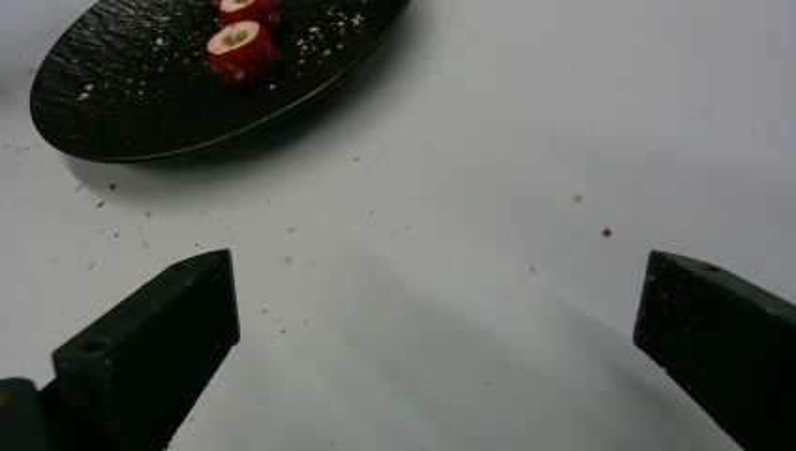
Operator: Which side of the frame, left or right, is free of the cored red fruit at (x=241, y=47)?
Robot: Right
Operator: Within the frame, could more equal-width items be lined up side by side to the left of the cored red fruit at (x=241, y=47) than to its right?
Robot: No
